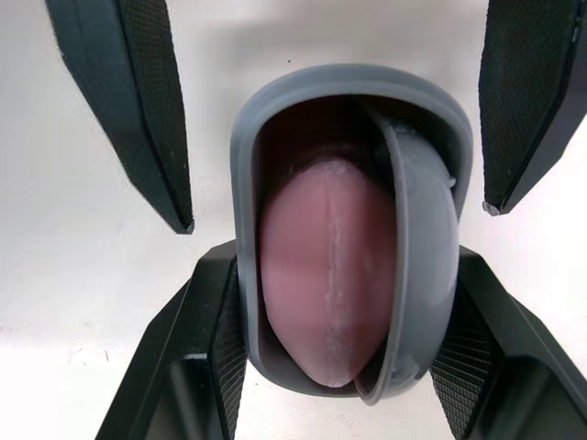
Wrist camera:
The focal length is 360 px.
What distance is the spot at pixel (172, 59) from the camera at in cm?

About 6.9 cm from the camera.

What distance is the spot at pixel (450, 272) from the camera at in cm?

About 6.0 cm from the camera.

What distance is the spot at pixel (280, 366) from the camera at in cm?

About 7.2 cm from the camera.

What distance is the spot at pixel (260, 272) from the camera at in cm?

About 6.8 cm from the camera.

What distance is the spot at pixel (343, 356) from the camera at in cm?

About 6.2 cm from the camera.

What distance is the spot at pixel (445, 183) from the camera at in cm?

About 6.4 cm from the camera.

